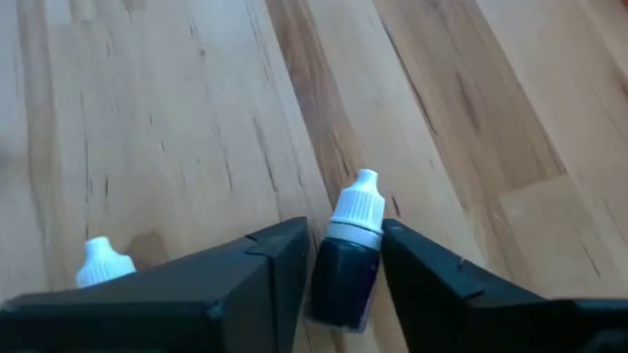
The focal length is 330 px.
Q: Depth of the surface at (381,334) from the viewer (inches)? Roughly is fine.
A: 3 inches
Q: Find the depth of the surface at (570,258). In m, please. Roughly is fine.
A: 0.09 metres
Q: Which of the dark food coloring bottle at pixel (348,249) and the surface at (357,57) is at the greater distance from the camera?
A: the surface at (357,57)
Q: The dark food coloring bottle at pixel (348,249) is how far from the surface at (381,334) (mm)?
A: 27 millimetres
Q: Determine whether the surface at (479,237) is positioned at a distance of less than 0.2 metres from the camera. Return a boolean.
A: true
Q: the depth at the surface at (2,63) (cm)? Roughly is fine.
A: 10 centimetres
